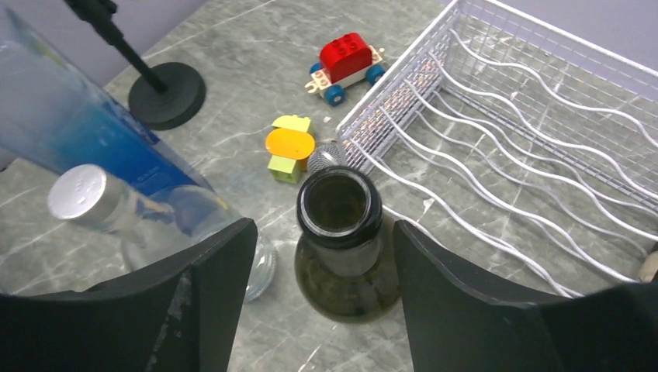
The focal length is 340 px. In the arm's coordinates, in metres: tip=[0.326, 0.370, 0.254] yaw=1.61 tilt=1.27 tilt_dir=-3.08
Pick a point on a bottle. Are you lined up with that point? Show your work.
Bottle: at (163, 222)
Going straight down, the gripper lands at: (322, 226)
Gap right in the image: about -0.120 m
Gap up in the image: about 0.025 m
Image right, in the arm's axes = (cos(yaw), sin(yaw)) = (cos(1.61), sin(1.61)) = (-0.039, 0.999)
Image up, in the arm's axes = (-sin(yaw), cos(yaw)) = (-0.999, -0.039)
Move = gap right * image right + gap up * image up = -0.120 * (-0.039, 0.999) + 0.025 * (-0.999, -0.039) = (-0.020, -0.121) m
Target = tip + move = (0.326, 0.370) + (-0.020, -0.121) = (0.306, 0.249) m
Distance to move = sqrt((-0.020)^2 + (-0.121)^2) = 0.123 m
Lined up (within 0.02 m)? 0.123 >= 0.02, so no
